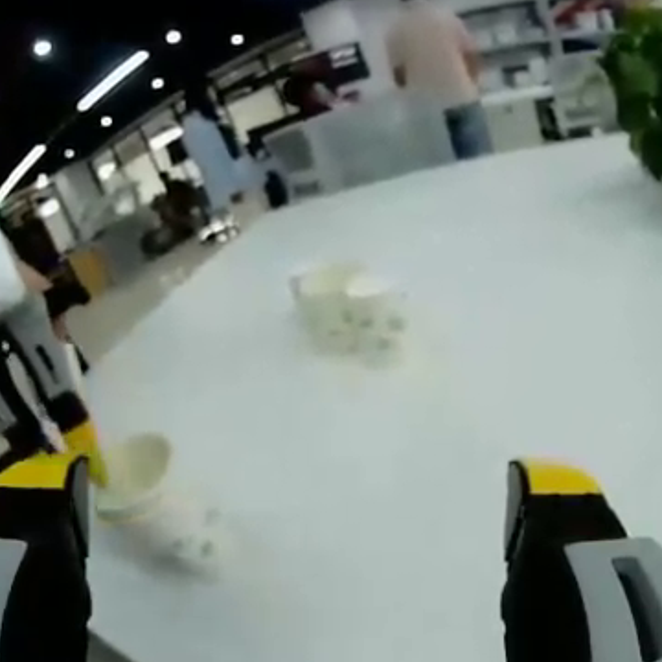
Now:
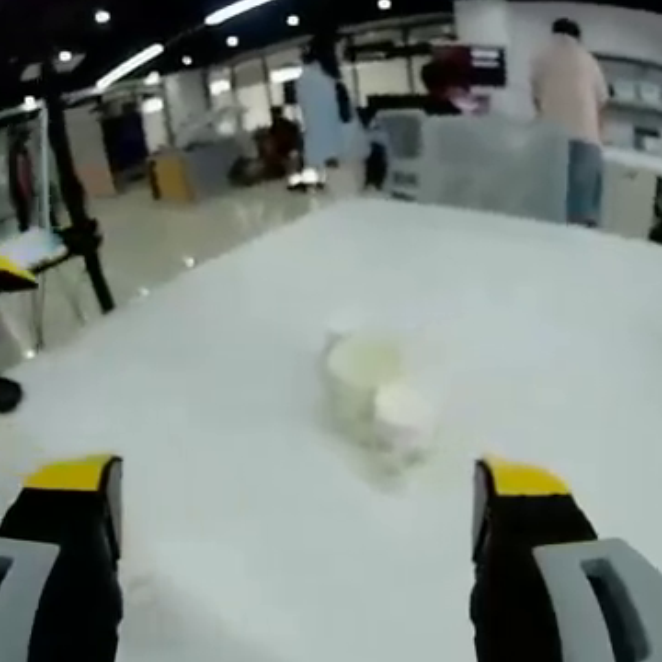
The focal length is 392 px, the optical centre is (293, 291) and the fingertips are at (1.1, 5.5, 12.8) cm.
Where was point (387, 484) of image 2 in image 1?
[379, 361]
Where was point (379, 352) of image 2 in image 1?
[339, 270]
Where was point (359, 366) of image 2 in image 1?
[326, 281]
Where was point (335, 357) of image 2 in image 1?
[304, 286]
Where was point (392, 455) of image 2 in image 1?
[375, 327]
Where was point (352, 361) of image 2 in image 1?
[318, 281]
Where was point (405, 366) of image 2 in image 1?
[363, 270]
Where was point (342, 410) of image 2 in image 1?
[324, 326]
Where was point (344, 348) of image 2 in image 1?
[309, 277]
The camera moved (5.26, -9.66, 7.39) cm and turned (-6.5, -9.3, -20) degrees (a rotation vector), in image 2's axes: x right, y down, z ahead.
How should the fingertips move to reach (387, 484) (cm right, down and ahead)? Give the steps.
Match in image 1: (379, 361)
Lens distortion: too large to triangulate
Estimated depth ≈ 30.2 cm
Right of the camera ≈ 8.1 cm
Down from the camera ≈ 16.7 cm
Offset = (right, down, depth) − fingertips = (8.1, 16.7, 30.2) − (1.1, 5.5, 12.8) = (7.0, 11.2, 17.4) cm
Is that point where the fingertips would close? no
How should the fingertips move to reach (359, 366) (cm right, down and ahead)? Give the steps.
Match in image 1: (326, 281)
Lens distortion: small
With the camera's turn undone = (326, 281) rotated by (6.5, 9.3, 20) degrees = (400, 260)
Parallax in y = 260 − 366 = -106 px
Pixels from centre = 260 − 291 = -31 px
Depth = (focal length × move down − pixels from centre × move ahead) ÷ parallax = (392 × (-9.66) − (-31) × 7.39) ÷ (-106) = (-3786.72 − (-229.09)) ÷ (-106) = -3557.63 ÷ (-106) = 33.6 cm
Right of the camera ≈ 5.8 cm
Down from the camera ≈ 6.6 cm
Offset = (right, down, depth) − fingertips = (5.8, 6.6, 33.6) − (1.1, 5.5, 12.8) = (4.7, 1.1, 20.8) cm
Is that point where the fingertips would close? no
